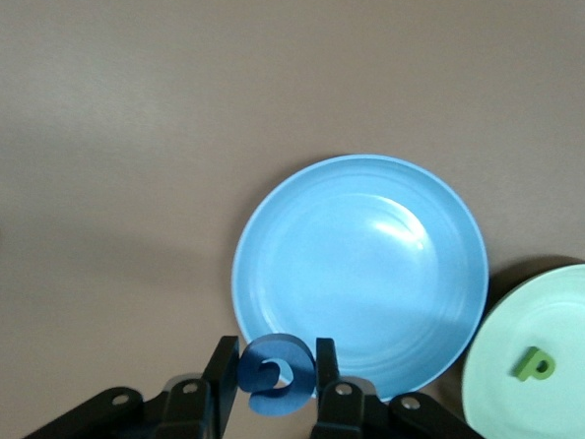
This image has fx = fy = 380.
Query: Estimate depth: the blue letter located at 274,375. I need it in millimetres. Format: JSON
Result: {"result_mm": 151}
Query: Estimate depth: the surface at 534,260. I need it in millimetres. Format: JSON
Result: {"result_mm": 317}
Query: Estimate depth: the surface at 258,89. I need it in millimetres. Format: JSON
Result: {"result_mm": 300}
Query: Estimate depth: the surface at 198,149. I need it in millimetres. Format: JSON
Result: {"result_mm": 304}
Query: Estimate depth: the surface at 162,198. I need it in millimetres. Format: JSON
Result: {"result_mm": 307}
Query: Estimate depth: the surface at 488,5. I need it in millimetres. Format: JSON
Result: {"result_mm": 295}
